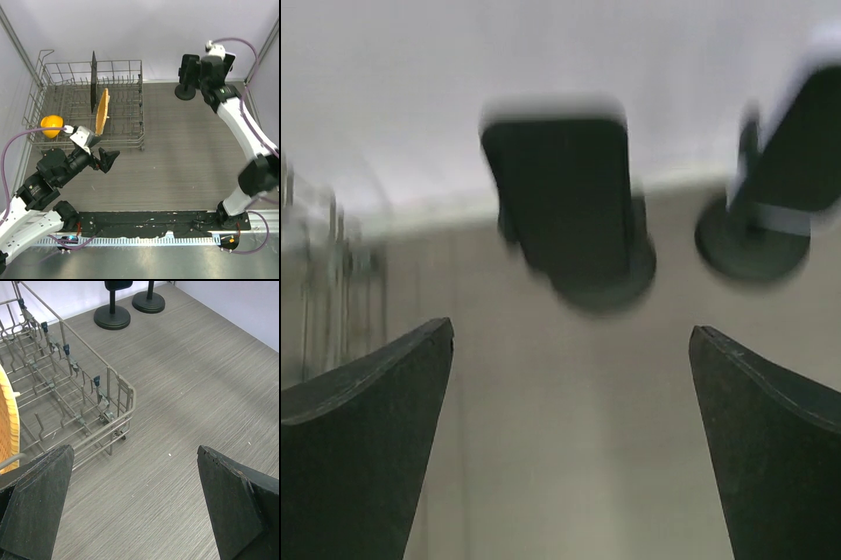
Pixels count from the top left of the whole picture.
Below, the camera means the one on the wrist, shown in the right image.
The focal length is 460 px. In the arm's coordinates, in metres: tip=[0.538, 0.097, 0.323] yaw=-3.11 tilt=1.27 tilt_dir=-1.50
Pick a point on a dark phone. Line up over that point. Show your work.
Dark phone: pixel (555, 188)
Where the gripper would land: (607, 421)
Error right in the image ≈ -0.019 m
Error up in the image ≈ 0.111 m
Image right, in the arm's axes = (cos(yaw), sin(yaw)) = (cos(-3.11), sin(-3.11)) = (-1.000, -0.032)
Image up, in the arm's axes = (-sin(yaw), cos(yaw)) = (0.032, -1.000)
Move = error right · image right + error up · image up = -0.019 · (-1.000, -0.032) + 0.111 · (0.032, -1.000) = (0.023, -0.110) m
Goal = tip + move = (0.538, 0.097) + (0.023, -0.110) = (0.561, -0.013) m
Length of the move = √(0.023² + (-0.110)²) = 0.112 m
Lined up before moving (within 0.02 m)? 0.112 ≥ 0.02, so no
